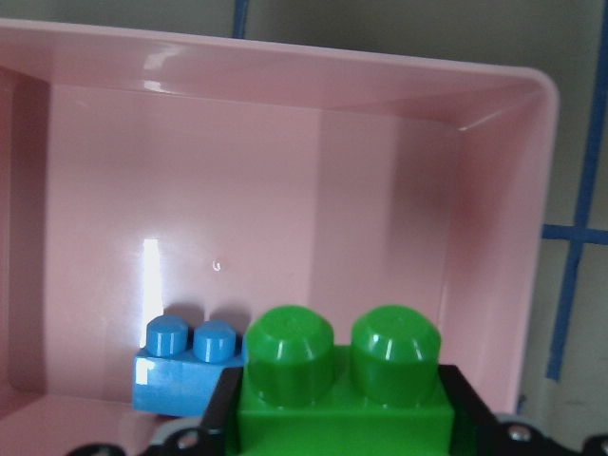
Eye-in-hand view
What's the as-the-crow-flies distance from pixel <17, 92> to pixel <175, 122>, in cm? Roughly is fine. 11 cm.
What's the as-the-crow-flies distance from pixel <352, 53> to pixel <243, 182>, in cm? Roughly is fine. 13 cm.
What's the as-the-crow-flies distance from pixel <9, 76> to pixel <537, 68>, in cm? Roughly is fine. 34 cm.
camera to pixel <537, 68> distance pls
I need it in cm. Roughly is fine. 29 cm.
